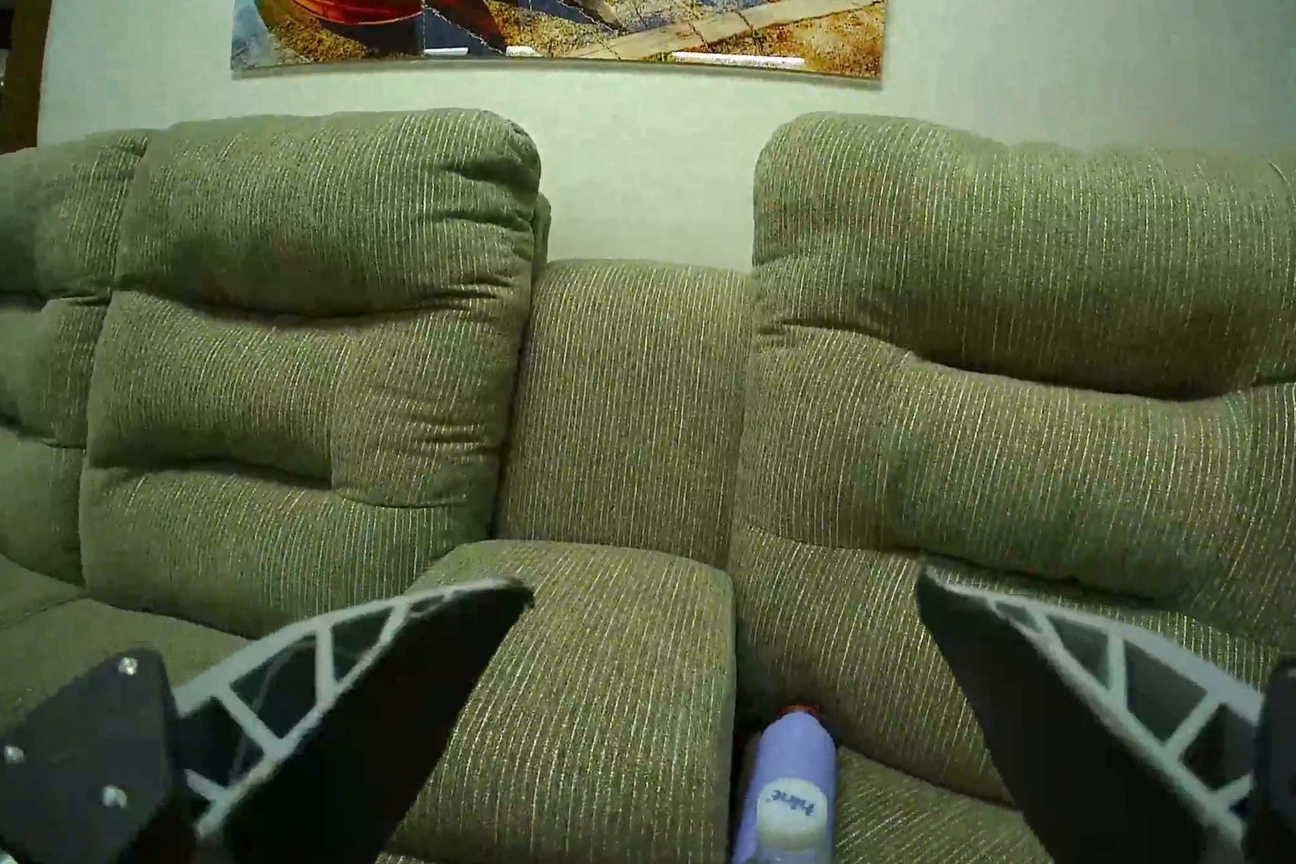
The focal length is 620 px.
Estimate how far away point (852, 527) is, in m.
0.639
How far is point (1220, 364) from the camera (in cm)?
52.8
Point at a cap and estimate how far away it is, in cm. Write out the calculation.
Location: (790, 808)
Edge pixels: (792, 777), (792, 852)
Size in the image = 852 - 777 = 75 px
Actual size: about 3.6 cm
Distance = focal length * actual size / size in the image = 620 * 3.6 / 75 = 29.8 cm
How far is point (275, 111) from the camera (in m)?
1.043
